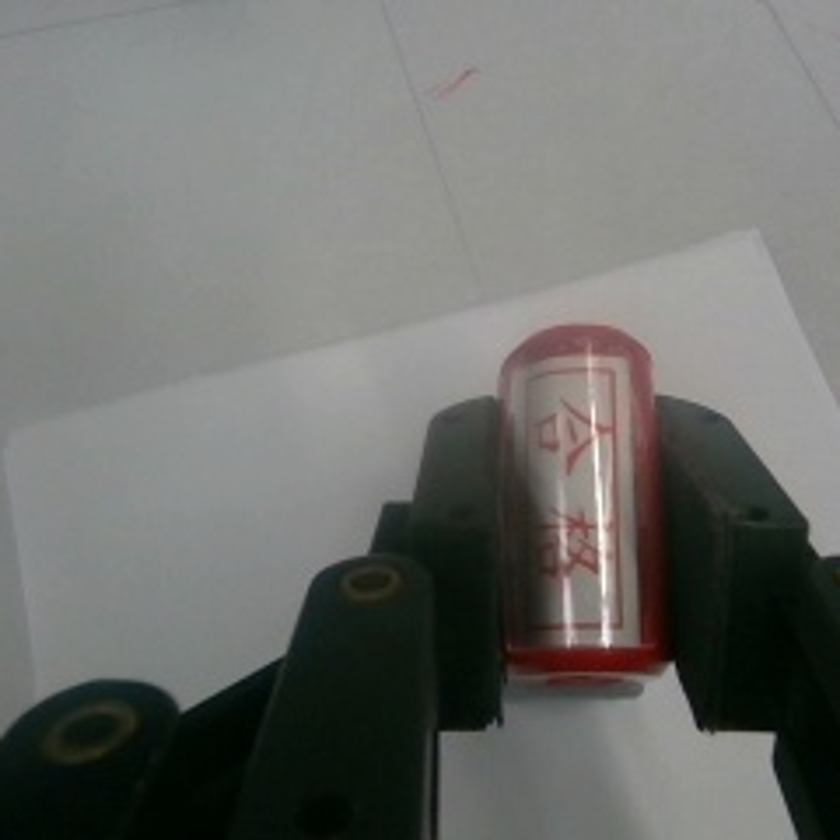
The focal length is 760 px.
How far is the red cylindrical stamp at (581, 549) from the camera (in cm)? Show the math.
True size ≈ 4.4 cm
Opposite edges: (571, 326), (588, 683)
Apparent size = √((588 - 571)² + (683 - 326)²) = 357 px
Distance = focal length × true size / apparent size = 760 × 4.4 / 357 = 9.4 cm
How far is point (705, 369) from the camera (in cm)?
14.8
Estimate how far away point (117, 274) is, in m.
0.15
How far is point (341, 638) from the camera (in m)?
0.06
